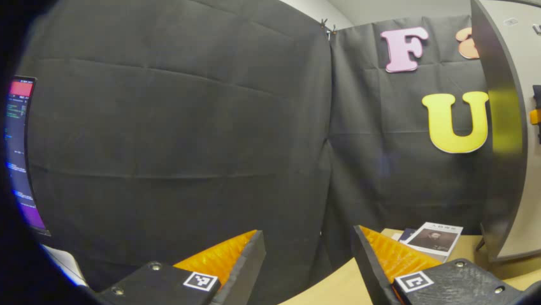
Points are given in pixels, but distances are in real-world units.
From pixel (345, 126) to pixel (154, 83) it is 984 mm.
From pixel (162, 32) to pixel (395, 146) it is 1199 mm.
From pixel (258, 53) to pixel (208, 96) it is 357 mm.
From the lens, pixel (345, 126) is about 1100 mm away.
